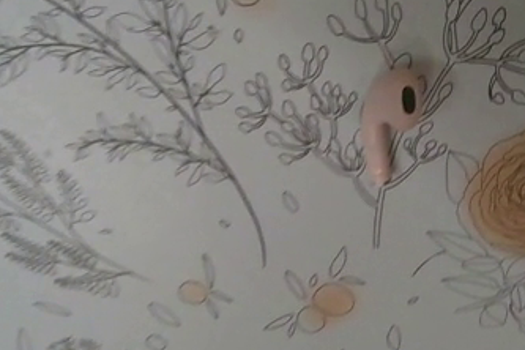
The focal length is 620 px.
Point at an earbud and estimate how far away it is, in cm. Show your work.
Location: (394, 100)
Edge pixels: (366, 161), (411, 71)
Span in pixels = √((411 − 366)² + (161 − 71)²) = 101 px
Real span ≈ 2.7 cm
Depth = focal length × real span / span in pixels = 620 × 2.7 / 101 = 16.6 cm
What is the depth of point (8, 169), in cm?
16.8
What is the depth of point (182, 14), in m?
0.151
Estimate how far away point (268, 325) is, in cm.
19.1
